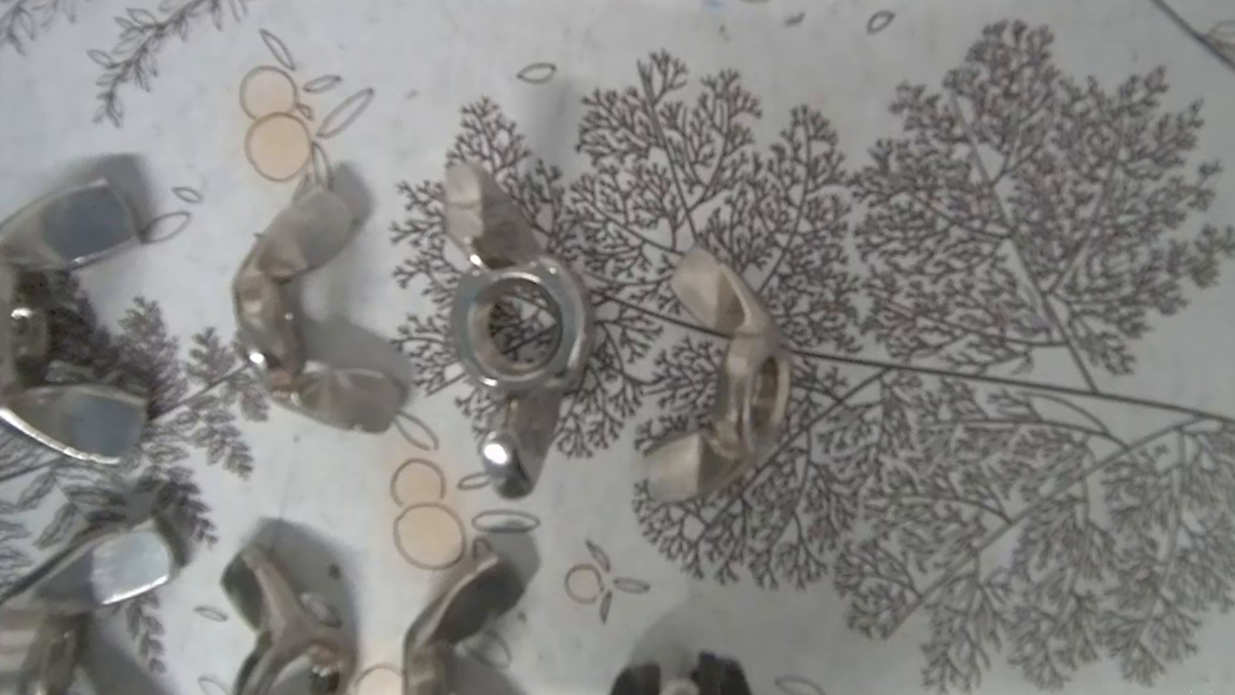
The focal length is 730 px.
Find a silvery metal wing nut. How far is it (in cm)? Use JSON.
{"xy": [510, 271], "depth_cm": 10.1}
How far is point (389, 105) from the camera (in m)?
0.108
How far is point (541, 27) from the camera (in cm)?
10.7
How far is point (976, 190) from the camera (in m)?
0.104
